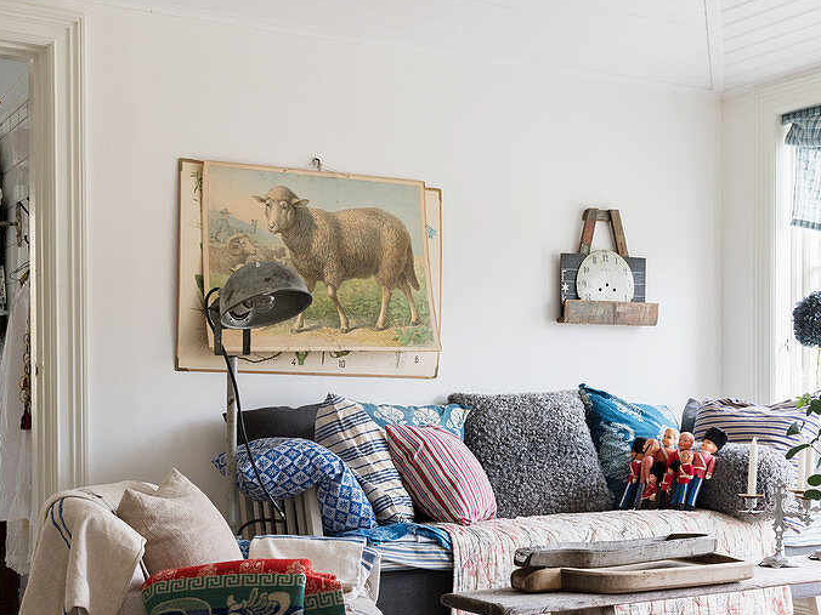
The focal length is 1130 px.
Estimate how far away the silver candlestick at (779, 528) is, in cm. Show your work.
Edge pixels: (780, 479), (780, 568)
True size ≈ 29.9 cm
Apparent size = 568 − 479 = 89 px
Distance = focal length × true size / apparent size = 1130 × 29.9 / 89 = 379.6 cm
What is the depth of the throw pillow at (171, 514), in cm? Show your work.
Edge pixels: (174, 468), (224, 561)
True size ≈ 26.2 cm
Apparent size = √((224 − 174)² + (561 − 468)²) = 106 px
Distance = focal length × true size / apparent size = 1130 × 26.2 / 106 = 279.3 cm
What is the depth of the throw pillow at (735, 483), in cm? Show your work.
Edge pixels: (703, 483), (796, 482)
True size ≈ 34.6 cm
Apparent size = √((796 − 703)² + (483 − 482)²) = 93 px
Distance = focal length × true size / apparent size = 1130 × 34.6 / 93 = 420.4 cm
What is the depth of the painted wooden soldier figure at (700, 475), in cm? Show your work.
Edge pixels: (719, 428), (686, 509)
True size ≈ 32.7 cm
Apparent size = √((719 − 686)² + (509 − 428)²) = 87 px
Distance = focal length × true size / apparent size = 1130 × 32.7 / 87 = 424.7 cm
